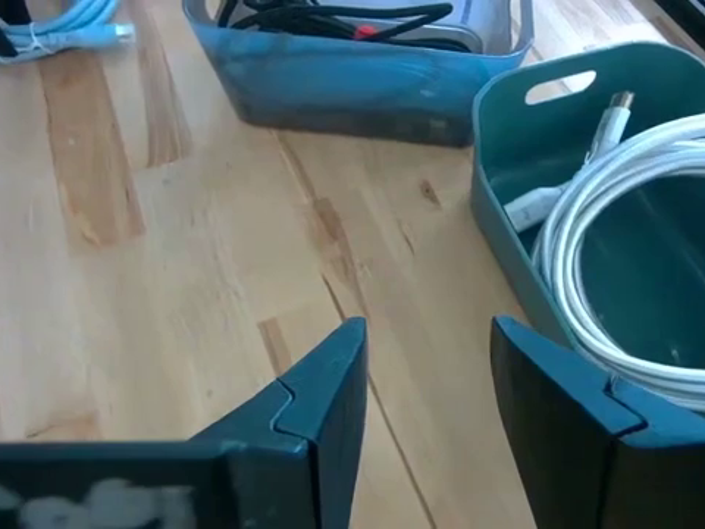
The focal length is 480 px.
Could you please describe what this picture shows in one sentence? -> Two dark gripper fingers are open above a light wooden surface, with a green bin holding a coiled white cable on the right, a blue bin holding a black cable at the top, and a light blue cable in the top left corner.
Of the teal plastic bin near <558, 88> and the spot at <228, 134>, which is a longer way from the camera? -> the spot at <228, 134>
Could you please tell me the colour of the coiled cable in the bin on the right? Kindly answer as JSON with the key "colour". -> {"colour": "white"}
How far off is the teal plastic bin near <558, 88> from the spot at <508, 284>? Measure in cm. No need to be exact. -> 12cm
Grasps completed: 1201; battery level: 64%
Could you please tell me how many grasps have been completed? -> 1201 grasps have been completed.
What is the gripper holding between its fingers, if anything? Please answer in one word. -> Nothing
